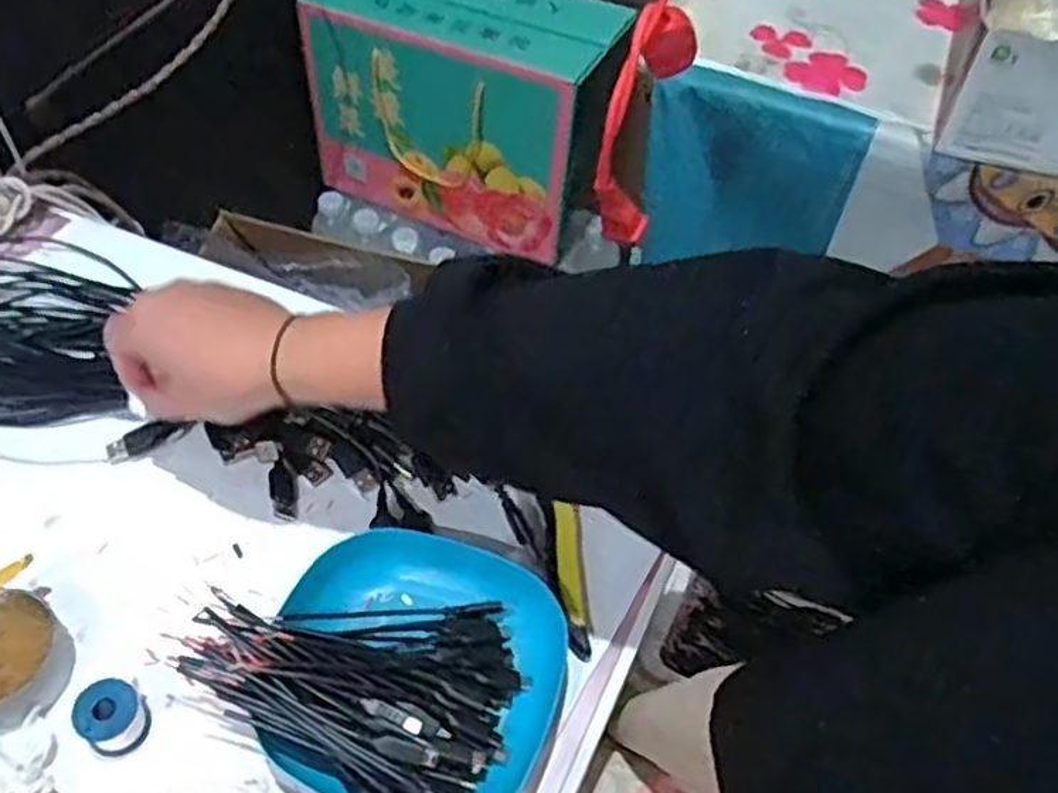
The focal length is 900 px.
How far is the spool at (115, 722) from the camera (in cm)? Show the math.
Opposite edges: (110, 677), (110, 758)
True span ≈ 3.9 cm
Apparent span = 758 - 677 = 81 px
Distance from the camera = focal length · true span / apparent span = 900 · 3.9 / 81 = 43.3 cm
